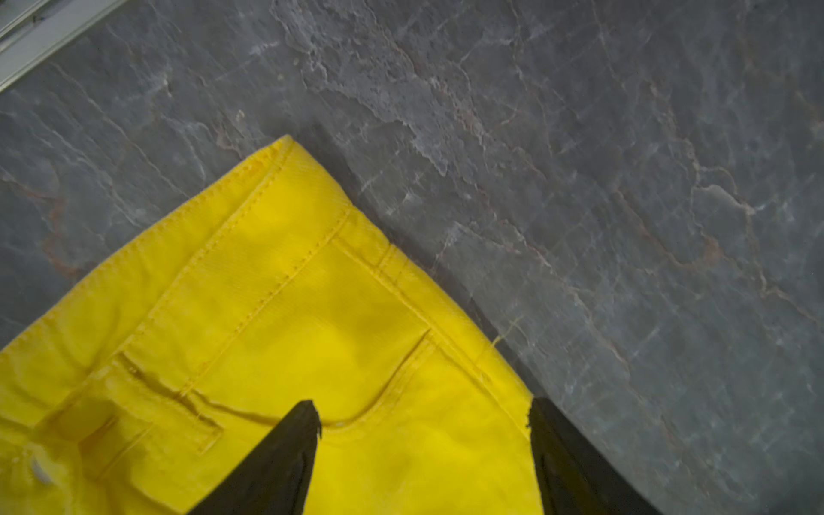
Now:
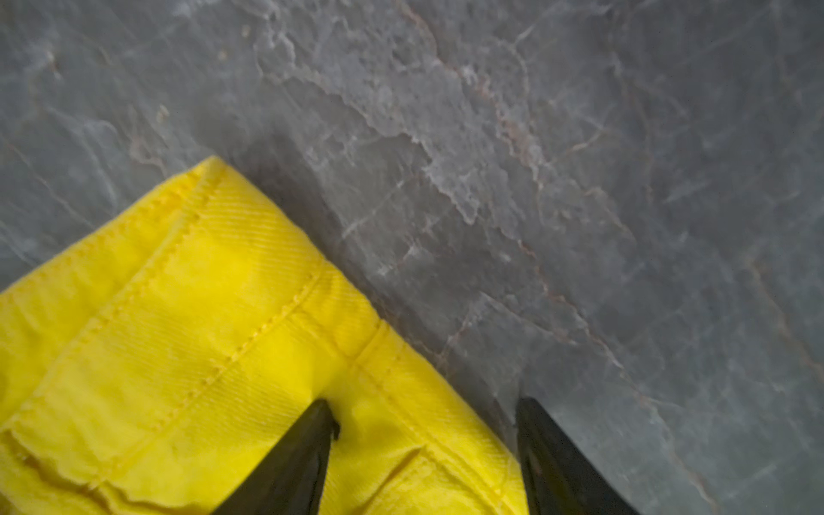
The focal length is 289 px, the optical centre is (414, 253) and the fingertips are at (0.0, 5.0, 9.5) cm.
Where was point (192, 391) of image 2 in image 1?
[262, 299]
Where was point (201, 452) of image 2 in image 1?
[266, 349]
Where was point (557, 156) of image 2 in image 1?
[492, 129]
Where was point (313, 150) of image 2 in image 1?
[340, 134]
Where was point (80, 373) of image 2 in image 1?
[186, 292]
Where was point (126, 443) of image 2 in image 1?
[213, 347]
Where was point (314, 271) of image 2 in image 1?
[346, 209]
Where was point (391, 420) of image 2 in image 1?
[404, 311]
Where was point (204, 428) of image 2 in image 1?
[269, 328]
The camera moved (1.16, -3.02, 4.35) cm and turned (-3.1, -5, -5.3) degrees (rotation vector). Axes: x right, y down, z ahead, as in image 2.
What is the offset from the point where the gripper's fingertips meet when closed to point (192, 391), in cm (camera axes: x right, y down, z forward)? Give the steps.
Match in image 1: (262, 299)
Lens distortion: small
Corrected for the turn = (262, 299) rotated by (3.1, 5, 5.3) degrees = (291, 269)
Shift in y = 269 - 391 = -122 px
Pixels from centre = 269 - 253 = 16 px
Depth = (focal length * move down - pixels from centre * move ahead) / shift = (289 * (-3.02) - 16 * 4.35) / (-122) = (-872.78 - 69.6) / (-122) = -942.38 / (-122) = 7.7 cm
Right of the camera: about -6.0 cm
Down from the camera: about 3.5 cm
Offset = (right, down, depth) - fingertips = (-6.0, 3.5, 7.7) - (0.0, 5.0, 9.5) = (-6.0, -1.5, -1.8) cm
Between the fingers? no
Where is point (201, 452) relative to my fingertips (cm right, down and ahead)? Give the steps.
Match in image 1: (266, 349)
Lens distortion: small
Corrected for the turn = (266, 349) rotated by (3.1, 5, 5.3) degrees = (291, 316)
Shift in y = 316 - 452 = -136 px
Pixels from centre = 316 - 253 = 63 px
Depth = (focal length * move down - pixels from centre * move ahead) / shift = (289 * (-3.02) - 63 * 4.35) / (-136) = (-872.78 - 274.05) / (-136) = -1146.83 / (-136) = 8.4 cm
Right of the camera: about -6.2 cm
Down from the camera: about 5.5 cm
Offset = (right, down, depth) - fingertips = (-6.2, 5.5, 8.4) - (0.0, 5.0, 9.5) = (-6.2, 0.5, -1.1) cm
Between the fingers? no
